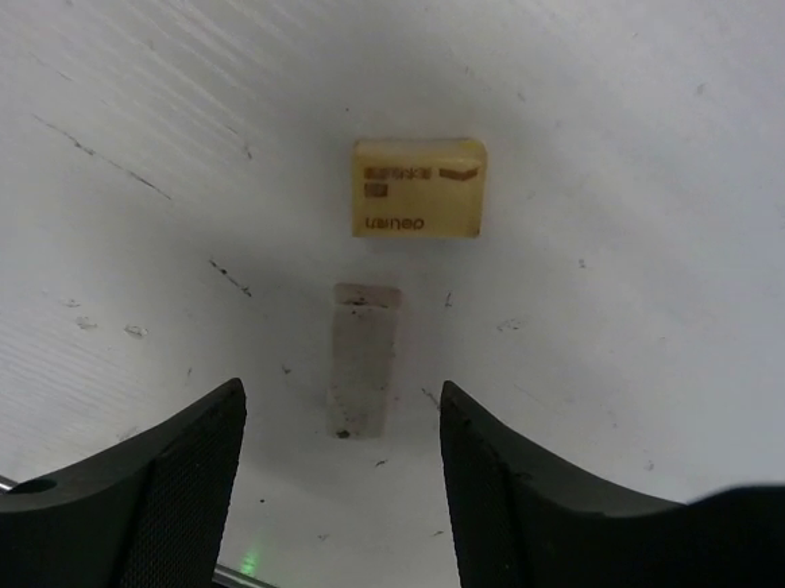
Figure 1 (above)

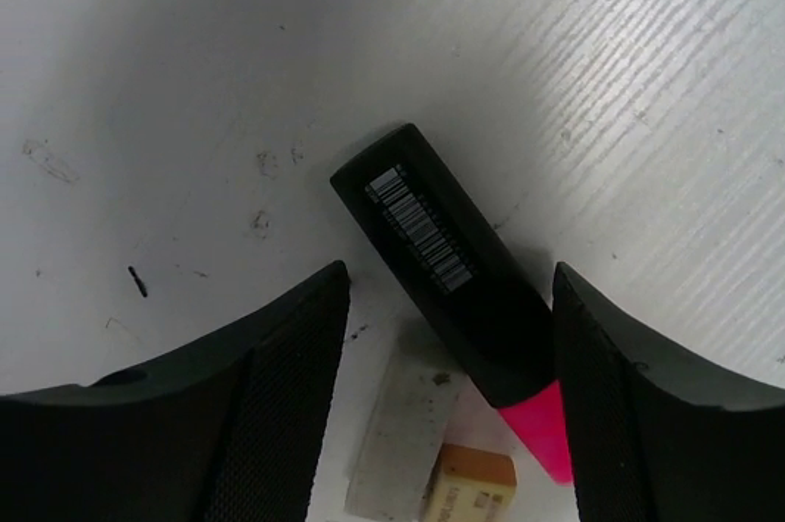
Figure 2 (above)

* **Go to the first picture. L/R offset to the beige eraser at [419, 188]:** 0.8 in to the right
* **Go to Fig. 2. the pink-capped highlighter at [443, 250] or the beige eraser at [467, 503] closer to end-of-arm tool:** the pink-capped highlighter
